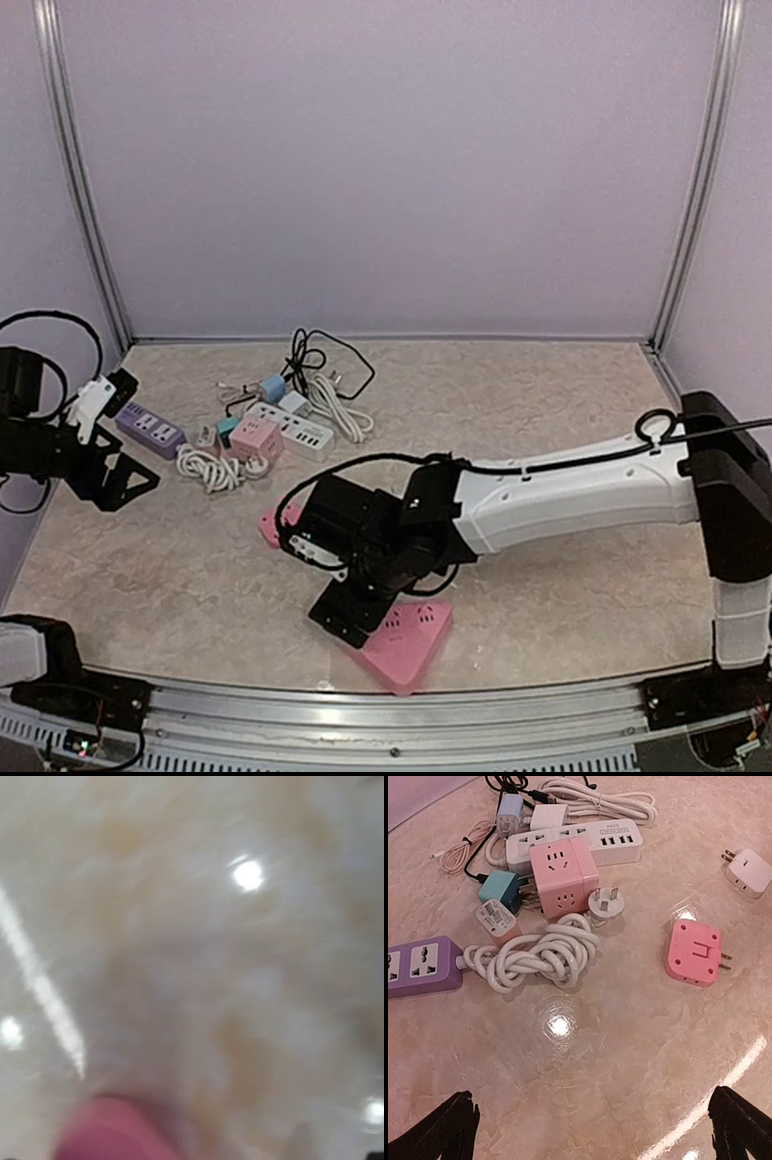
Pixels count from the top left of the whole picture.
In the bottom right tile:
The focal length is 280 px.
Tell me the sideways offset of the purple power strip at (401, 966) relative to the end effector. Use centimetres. Left 19 cm.
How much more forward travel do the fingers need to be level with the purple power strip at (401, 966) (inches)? Approximately 6 in.
